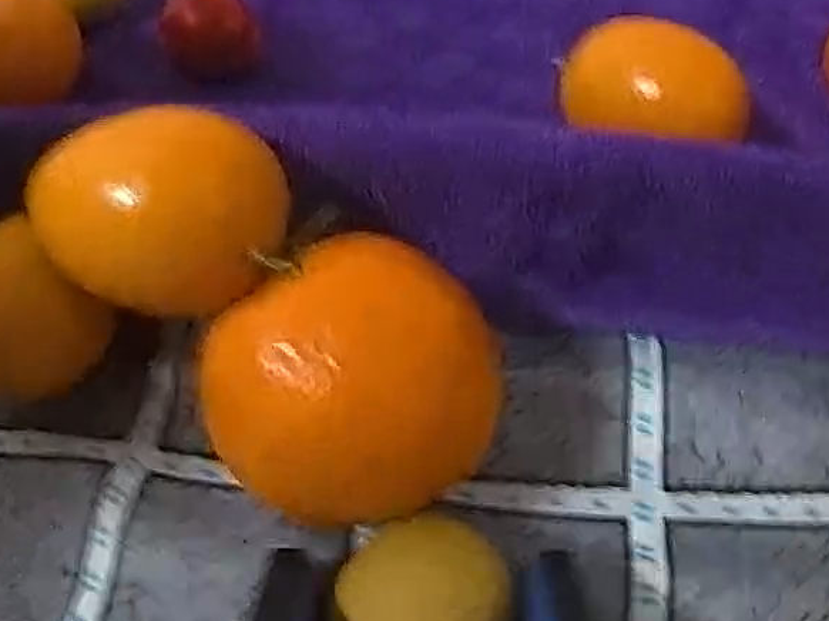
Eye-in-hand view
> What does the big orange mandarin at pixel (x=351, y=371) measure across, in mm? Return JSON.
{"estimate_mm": 40}
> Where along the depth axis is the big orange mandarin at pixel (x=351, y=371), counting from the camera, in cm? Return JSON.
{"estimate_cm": 10.9}
